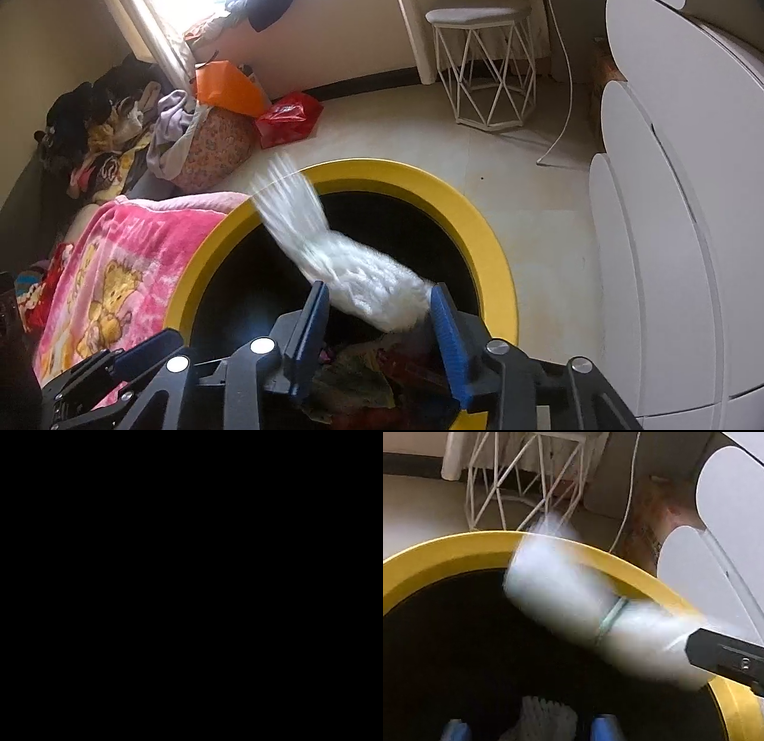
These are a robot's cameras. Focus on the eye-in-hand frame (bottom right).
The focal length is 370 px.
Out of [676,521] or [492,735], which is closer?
[492,735]

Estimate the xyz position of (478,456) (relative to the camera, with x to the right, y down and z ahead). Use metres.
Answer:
(-0.278, -0.406, 1.050)

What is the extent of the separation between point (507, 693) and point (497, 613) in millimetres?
97

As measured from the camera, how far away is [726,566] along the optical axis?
0.61m

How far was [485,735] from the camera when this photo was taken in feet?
1.12

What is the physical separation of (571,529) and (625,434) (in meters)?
0.42

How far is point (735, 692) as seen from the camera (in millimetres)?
225

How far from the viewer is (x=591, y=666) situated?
313mm

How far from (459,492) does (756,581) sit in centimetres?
112.0

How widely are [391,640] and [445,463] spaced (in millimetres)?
1017

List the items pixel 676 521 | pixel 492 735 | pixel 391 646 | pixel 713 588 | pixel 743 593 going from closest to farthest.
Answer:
pixel 391 646
pixel 492 735
pixel 743 593
pixel 713 588
pixel 676 521

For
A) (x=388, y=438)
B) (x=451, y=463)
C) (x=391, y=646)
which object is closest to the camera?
(x=391, y=646)

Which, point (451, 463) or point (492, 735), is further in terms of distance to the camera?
point (451, 463)

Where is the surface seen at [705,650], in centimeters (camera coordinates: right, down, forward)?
(6.4, 2.9, 16.6)

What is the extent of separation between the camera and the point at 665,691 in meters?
0.27

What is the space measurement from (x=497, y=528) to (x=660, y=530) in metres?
0.51

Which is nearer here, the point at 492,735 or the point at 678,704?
the point at 678,704

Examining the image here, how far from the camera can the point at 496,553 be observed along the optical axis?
257mm

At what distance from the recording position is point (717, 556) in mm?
647

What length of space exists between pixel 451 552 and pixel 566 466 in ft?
2.68

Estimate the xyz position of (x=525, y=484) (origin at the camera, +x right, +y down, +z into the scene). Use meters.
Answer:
(-0.179, -0.400, 1.381)

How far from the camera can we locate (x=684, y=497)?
1109mm

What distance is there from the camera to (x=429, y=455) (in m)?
1.29
